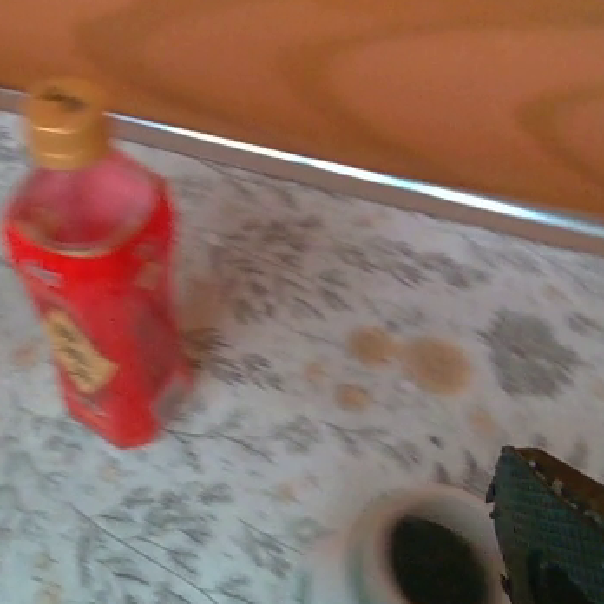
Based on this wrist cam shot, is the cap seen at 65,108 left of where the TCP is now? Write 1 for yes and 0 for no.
1
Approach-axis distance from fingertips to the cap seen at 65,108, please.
about 15.2 cm
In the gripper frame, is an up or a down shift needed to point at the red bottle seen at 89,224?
down
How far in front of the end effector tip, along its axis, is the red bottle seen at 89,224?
about 15.7 cm
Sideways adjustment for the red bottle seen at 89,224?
left: 4.7 cm
